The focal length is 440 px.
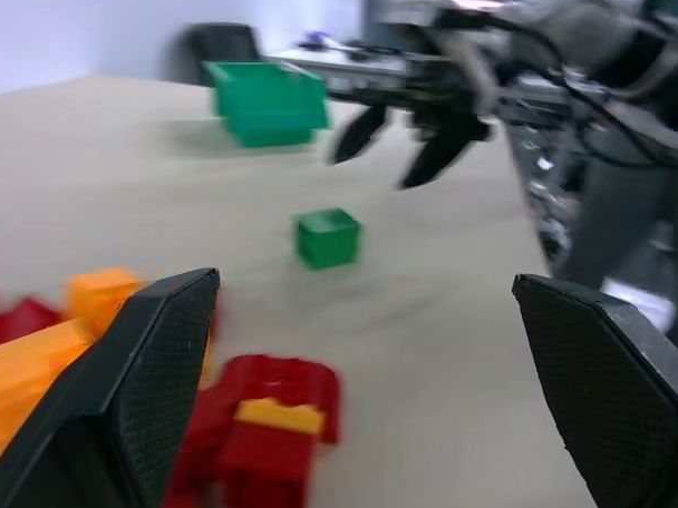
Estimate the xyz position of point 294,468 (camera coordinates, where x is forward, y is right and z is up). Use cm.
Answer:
(14.5, -1.5, -7.2)

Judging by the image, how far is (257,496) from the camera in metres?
0.146

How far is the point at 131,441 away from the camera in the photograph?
2.37 inches

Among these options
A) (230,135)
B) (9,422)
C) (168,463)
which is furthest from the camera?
(230,135)

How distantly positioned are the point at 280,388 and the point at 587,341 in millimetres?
128

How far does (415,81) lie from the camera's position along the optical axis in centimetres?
32.4

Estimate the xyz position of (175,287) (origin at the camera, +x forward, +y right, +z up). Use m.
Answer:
(0.081, -0.030, -0.006)

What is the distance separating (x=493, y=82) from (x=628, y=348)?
28.0 centimetres

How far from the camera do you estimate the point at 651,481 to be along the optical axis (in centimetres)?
6.1

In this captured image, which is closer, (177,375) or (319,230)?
(177,375)

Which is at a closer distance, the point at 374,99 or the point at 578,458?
the point at 578,458

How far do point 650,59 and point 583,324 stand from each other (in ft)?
1.185

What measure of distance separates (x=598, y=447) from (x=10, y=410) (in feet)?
0.622

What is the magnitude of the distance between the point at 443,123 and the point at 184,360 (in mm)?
286

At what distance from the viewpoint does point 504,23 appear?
0.316 m

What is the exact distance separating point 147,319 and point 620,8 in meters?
0.398

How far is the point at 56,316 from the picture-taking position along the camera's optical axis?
0.225 meters

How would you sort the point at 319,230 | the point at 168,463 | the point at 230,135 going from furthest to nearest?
the point at 230,135
the point at 319,230
the point at 168,463

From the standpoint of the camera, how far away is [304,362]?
193mm

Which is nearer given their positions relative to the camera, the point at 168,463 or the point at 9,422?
the point at 168,463

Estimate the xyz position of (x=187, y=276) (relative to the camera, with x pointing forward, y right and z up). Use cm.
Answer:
(9.2, -3.2, -0.5)

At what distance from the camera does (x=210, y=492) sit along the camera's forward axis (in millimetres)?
152

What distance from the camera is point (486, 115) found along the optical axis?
31.6cm
